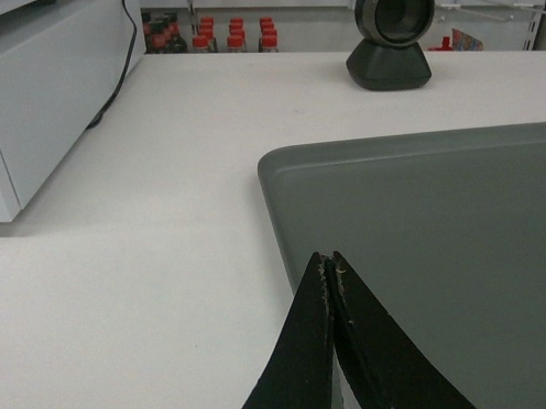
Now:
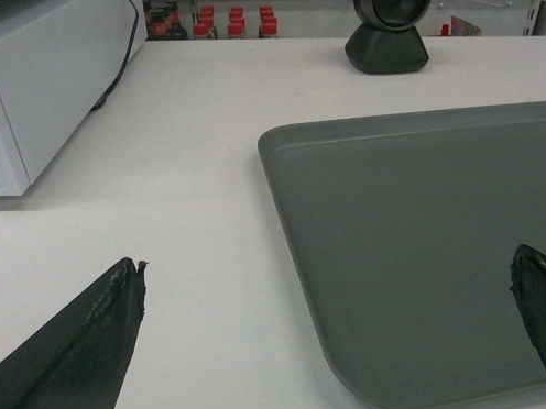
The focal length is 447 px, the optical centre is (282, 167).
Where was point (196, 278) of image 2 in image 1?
[192, 314]
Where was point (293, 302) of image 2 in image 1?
hidden
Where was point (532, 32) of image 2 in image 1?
[533, 45]
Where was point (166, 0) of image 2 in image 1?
[166, 11]
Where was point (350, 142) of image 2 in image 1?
[353, 164]
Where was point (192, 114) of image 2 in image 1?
[190, 133]
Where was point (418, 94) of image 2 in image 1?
[422, 112]
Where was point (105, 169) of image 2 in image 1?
[99, 192]
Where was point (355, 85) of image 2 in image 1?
[356, 102]
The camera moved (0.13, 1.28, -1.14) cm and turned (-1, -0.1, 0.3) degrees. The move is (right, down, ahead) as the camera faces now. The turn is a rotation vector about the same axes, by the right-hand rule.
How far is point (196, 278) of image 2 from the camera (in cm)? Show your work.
Same point in image 1: (192, 314)
Lens distortion: small
Corrected for the turn = (192, 314) rotated by (1, 0.1, -0.3) degrees = (194, 306)
Shift in y = 306 - 278 = 28 px
Pixels from centre = 306 - 167 = 139 px
Depth = (focal length * move down - pixels from centre * move ahead) / shift = (447 * 1.28 - 139 * (-1.14)) / 28 = (572.16 - (-158.46)) / 28 = 730.62 / 28 = 26.1 cm
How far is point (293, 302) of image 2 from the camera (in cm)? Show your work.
Same point in image 1: hidden, so can't triangulate
Depth ~ 23.8 cm
